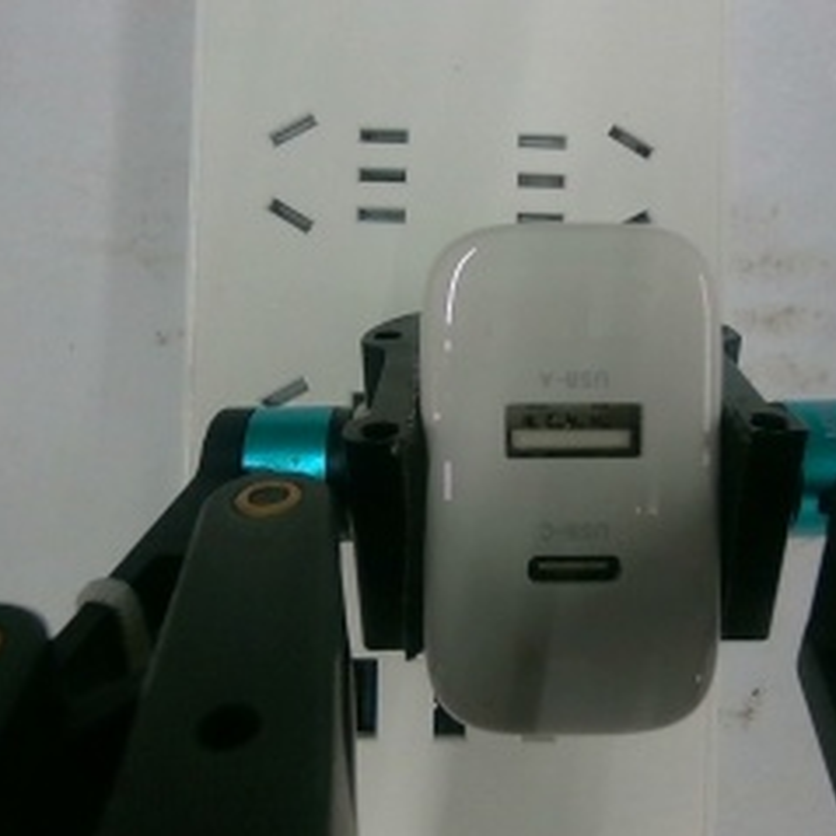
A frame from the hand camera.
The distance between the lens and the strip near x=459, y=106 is 12.1 cm.
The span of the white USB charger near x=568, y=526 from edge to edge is 3.4 cm.
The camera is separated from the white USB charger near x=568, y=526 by 9.1 cm.
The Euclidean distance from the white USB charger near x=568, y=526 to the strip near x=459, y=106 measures 7.1 cm.
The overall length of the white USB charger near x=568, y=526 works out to 6.1 cm.
